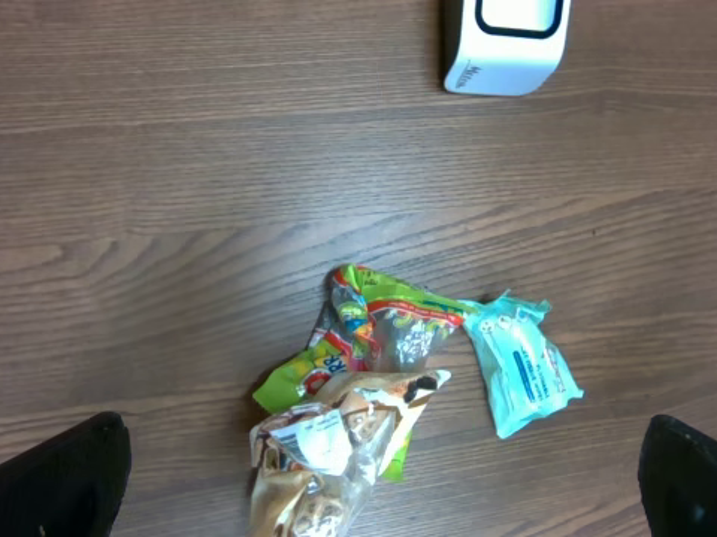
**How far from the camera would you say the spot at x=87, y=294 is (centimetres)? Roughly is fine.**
38 cm.

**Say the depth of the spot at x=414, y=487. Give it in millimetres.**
411 mm.

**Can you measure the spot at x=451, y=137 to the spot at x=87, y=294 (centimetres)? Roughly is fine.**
33 cm.

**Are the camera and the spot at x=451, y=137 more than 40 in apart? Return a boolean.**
False

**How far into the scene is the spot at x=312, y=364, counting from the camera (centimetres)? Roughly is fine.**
39 cm.

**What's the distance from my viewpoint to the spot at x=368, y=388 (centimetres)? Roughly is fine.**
33 cm.

